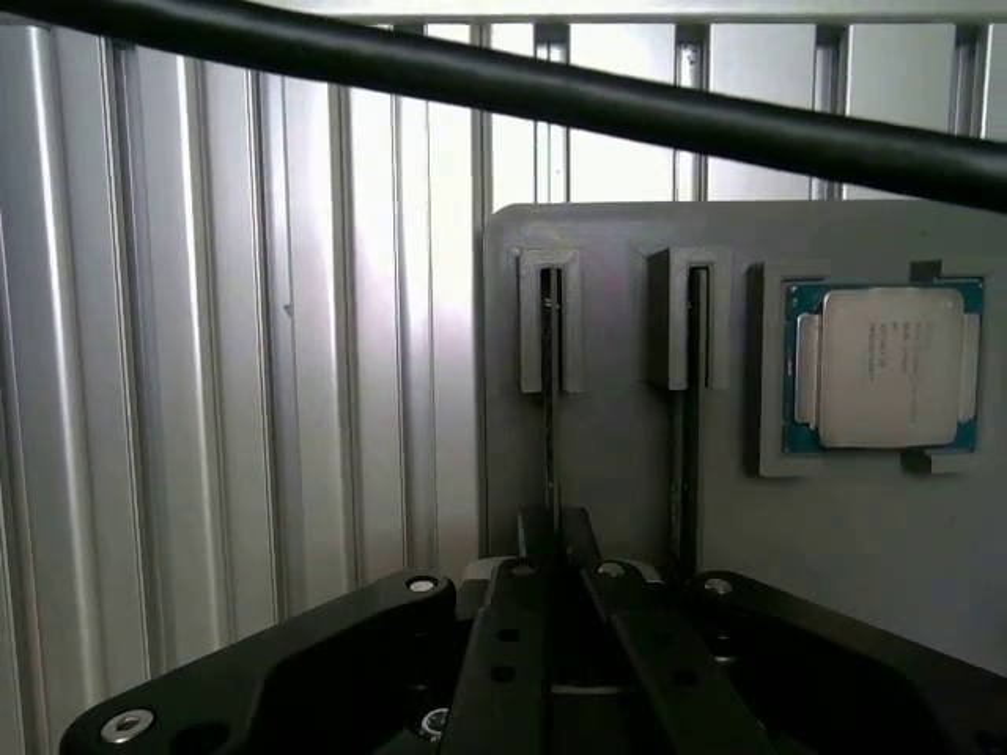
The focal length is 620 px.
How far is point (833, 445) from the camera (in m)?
0.164
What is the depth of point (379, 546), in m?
0.187
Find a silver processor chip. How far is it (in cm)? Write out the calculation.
Position in the image: (889, 368)
Edges: (890, 288), (890, 447)
Apparent span = 447 − 288 = 159 px
Physical span ≈ 4.2 cm
Distance from the camera = focal length × physical span / apparent span = 620 × 4.2 / 159 = 16.4 cm
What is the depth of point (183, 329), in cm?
18.0
